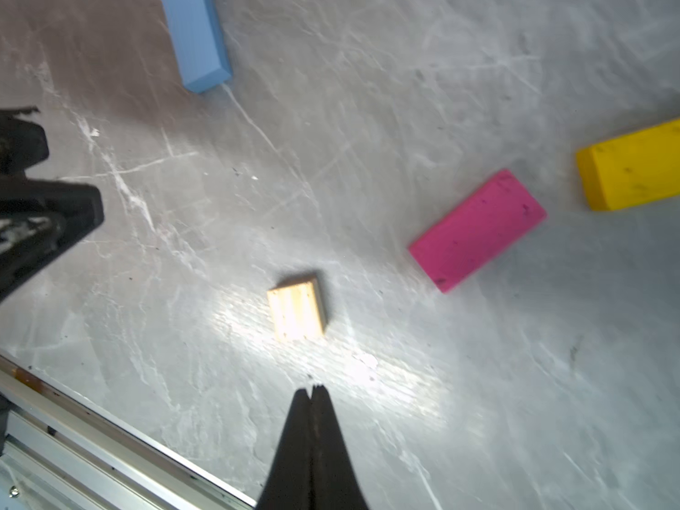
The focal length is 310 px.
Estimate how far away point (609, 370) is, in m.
0.15
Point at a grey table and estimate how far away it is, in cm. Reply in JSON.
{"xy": [500, 390], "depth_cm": 16.8}
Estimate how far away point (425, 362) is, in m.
0.18
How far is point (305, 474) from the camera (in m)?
0.06
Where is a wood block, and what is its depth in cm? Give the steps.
Pixel: (297, 311)
Edge pixels: (272, 316), (321, 306)
Size in pixels = √((321 - 272)² + (316 - 306)²) = 50 px
True size ≈ 3.1 cm
Depth = focal length × true size / size in pixels = 310 × 3.1 / 50 = 19.2 cm
